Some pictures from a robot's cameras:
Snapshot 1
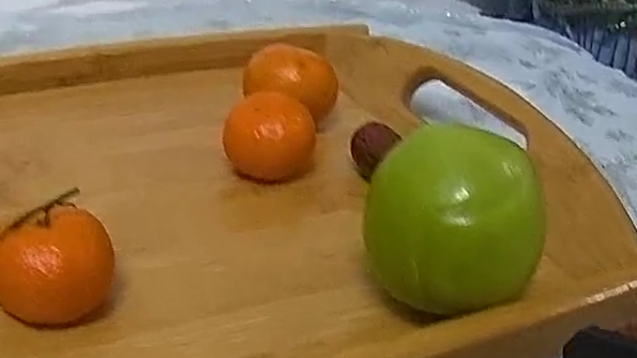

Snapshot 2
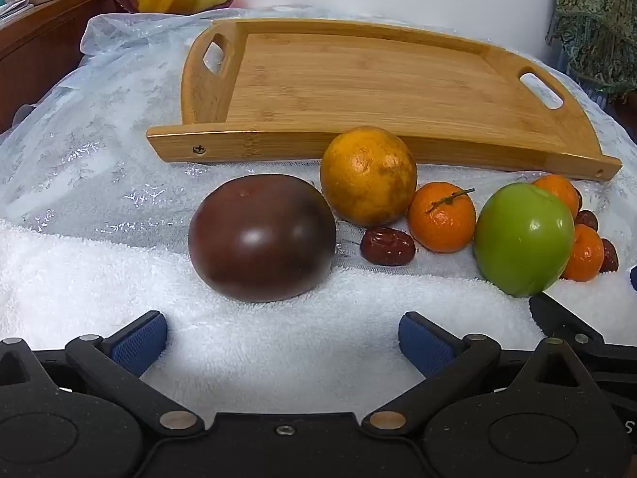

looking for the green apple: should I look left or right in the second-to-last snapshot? Right.
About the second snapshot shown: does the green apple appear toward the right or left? Right.
